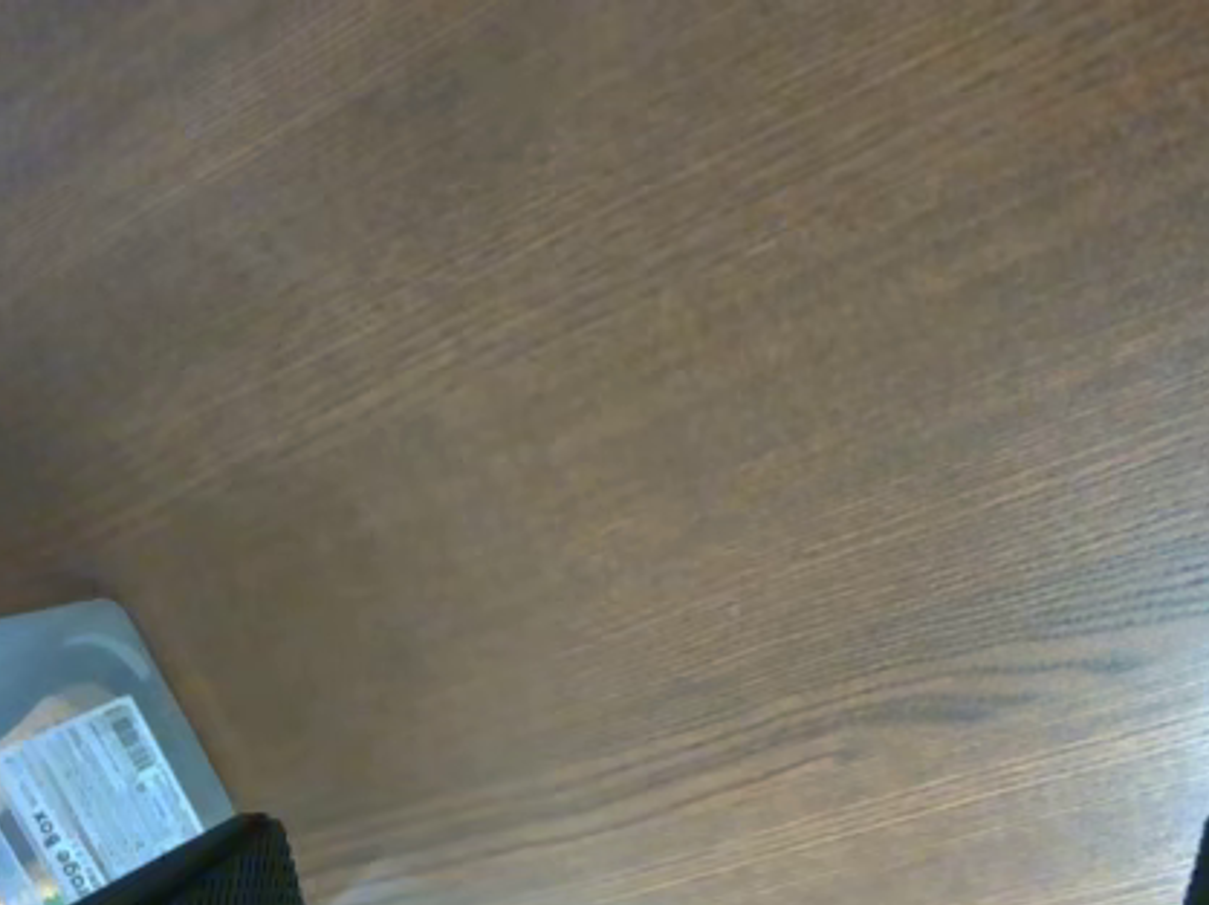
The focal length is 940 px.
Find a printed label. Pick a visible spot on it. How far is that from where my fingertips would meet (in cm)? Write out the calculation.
Where the fingertips would meet: pixel (730, 861), depth ≈ 9.5 cm
Printed label: pixel (99, 805), depth ≈ 31.9 cm
Ahead = object depth - fingertip depth = 31.9 - 9.5 = 22.4 cm
Right of the fingertips ≈ -21.7 cm
Down from the fingertips ≈ 6.4 cm
Distance = √(ahead² + right² + down²) = √(22.4² + (-21.7)² + 6.4²) = 31.8 cm
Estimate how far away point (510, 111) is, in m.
0.311
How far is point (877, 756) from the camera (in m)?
0.324
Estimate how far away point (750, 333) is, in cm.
30.8
